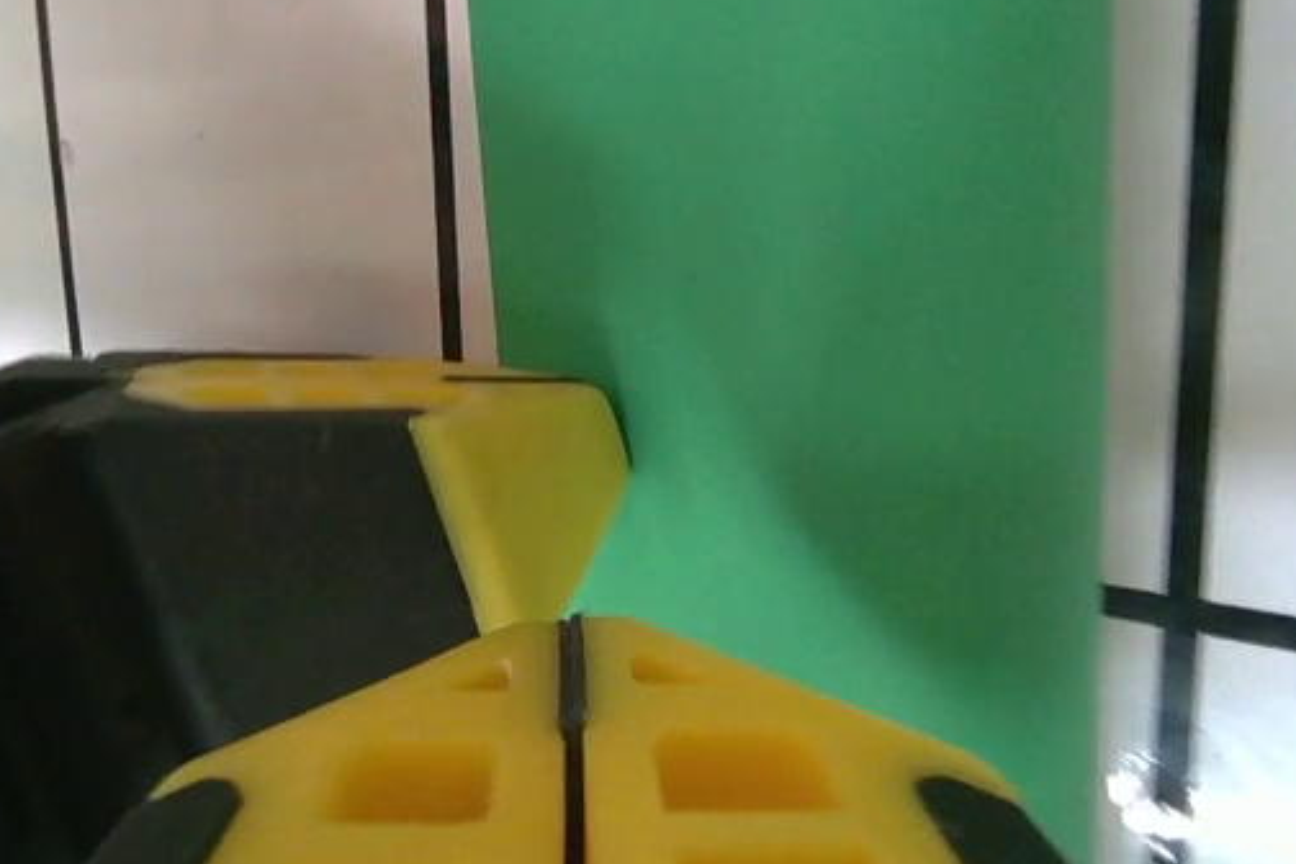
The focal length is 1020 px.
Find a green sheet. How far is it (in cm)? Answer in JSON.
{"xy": [790, 63], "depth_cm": 12.5}
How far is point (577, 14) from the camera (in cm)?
14.1
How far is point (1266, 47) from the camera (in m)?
0.10
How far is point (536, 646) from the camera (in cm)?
8.2
